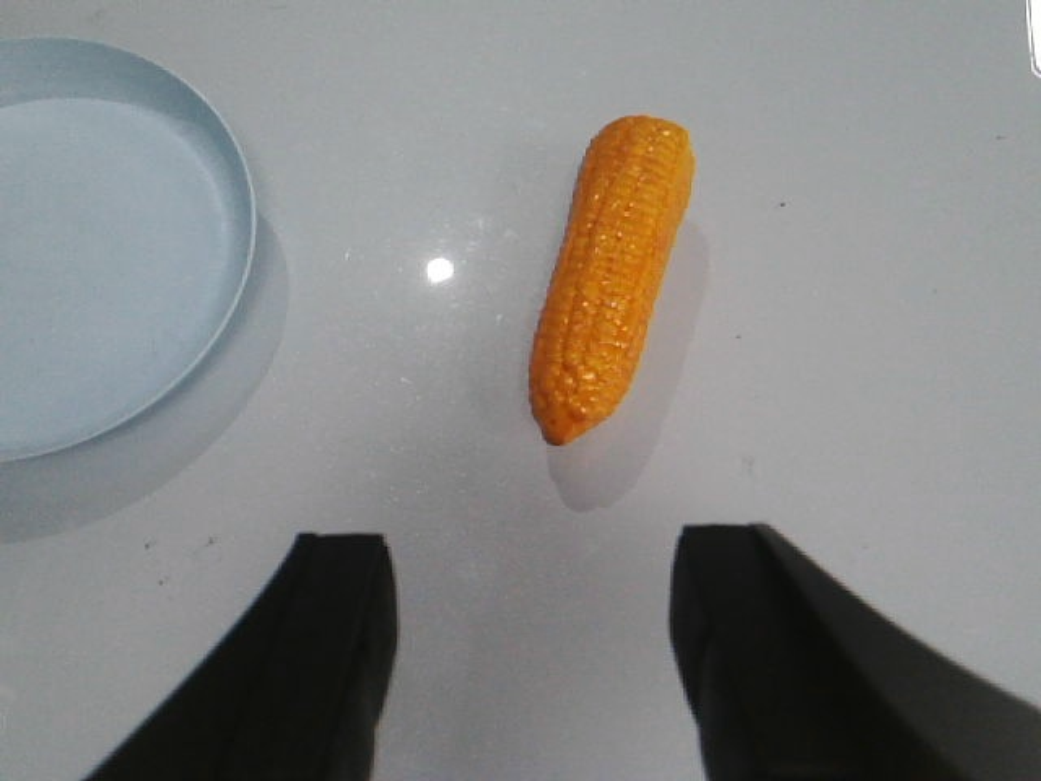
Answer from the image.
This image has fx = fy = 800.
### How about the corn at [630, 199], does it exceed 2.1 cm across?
yes

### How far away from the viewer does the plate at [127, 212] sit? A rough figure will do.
36 cm, roughly.

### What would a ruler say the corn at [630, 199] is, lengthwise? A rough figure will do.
Estimated 13 cm.

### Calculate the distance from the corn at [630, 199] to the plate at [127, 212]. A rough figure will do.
The distance is about 23 cm.

